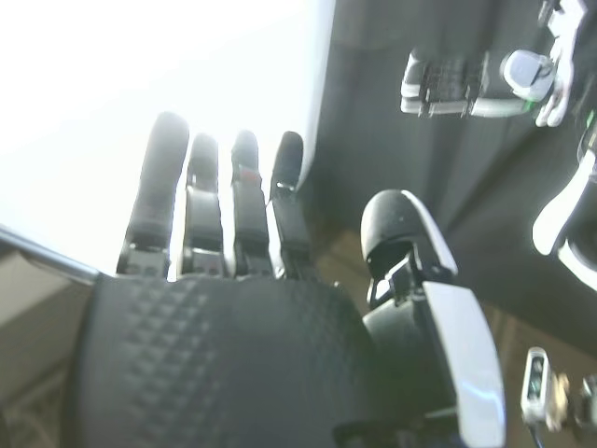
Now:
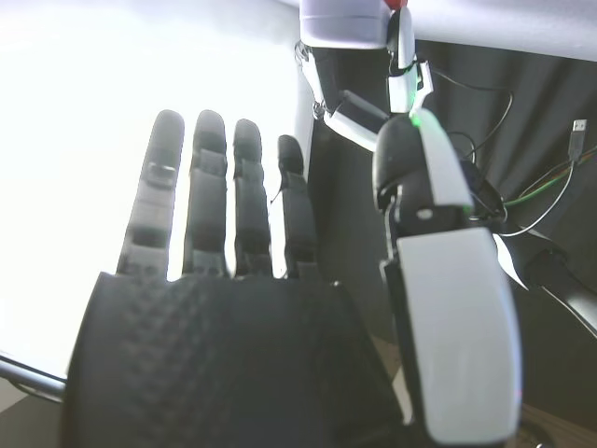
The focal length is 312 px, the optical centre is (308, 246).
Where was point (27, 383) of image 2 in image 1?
[41, 260]
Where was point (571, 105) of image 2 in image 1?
out of view
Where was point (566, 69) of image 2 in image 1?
out of view
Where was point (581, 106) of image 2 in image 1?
out of view
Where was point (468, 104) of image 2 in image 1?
out of view
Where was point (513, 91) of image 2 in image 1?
out of view
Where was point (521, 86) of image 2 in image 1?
out of view
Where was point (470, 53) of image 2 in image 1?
out of view
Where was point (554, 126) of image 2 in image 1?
out of view
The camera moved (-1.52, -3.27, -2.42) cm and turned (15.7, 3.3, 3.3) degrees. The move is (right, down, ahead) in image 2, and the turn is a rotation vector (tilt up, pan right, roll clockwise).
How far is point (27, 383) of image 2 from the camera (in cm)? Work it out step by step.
In image 1: (41, 260)
Lens distortion: too large to triangulate
Depth by eye ≈ 41.8 cm
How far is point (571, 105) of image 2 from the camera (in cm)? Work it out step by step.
In image 1: out of view, so can't triangulate
Depth by eye ≈ 76.7 cm
